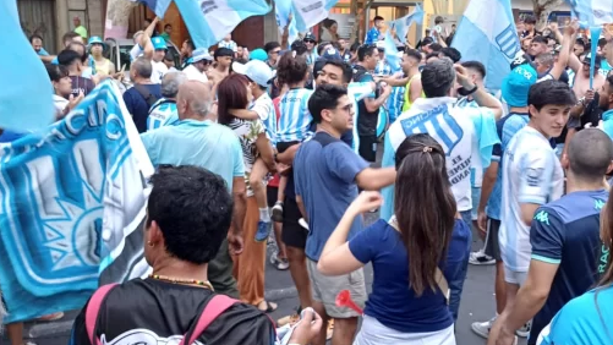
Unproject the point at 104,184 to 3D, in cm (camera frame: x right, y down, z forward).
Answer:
(-115, 7, 370)

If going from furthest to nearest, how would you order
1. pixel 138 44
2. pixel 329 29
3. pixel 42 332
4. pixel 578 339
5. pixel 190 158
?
1. pixel 329 29
2. pixel 138 44
3. pixel 42 332
4. pixel 190 158
5. pixel 578 339

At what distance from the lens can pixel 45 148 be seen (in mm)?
3705

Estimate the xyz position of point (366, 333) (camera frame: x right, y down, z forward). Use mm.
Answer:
(252, 676, 2737)

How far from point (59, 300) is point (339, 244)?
2088 mm

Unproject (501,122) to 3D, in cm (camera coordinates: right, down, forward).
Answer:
(157, -40, 531)

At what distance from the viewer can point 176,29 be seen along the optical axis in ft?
75.9

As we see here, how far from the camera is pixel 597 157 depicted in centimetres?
279

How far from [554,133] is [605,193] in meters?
1.08

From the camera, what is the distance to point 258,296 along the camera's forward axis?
5.05m

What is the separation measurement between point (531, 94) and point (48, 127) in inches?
124

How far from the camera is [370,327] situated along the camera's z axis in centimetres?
272

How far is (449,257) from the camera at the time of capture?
270 cm

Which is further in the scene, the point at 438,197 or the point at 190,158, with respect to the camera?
the point at 190,158

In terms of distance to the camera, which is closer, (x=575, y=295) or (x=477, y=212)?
(x=575, y=295)

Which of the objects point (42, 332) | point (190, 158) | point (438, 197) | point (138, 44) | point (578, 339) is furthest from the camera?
point (138, 44)

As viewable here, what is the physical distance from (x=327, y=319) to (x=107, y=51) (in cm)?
1102

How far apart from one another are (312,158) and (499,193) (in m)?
1.93

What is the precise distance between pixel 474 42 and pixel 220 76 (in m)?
3.19

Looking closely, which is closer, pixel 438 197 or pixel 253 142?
pixel 438 197

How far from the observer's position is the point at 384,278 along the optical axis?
8.64ft

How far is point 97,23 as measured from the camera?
67.1ft

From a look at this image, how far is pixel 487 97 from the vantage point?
5165 millimetres
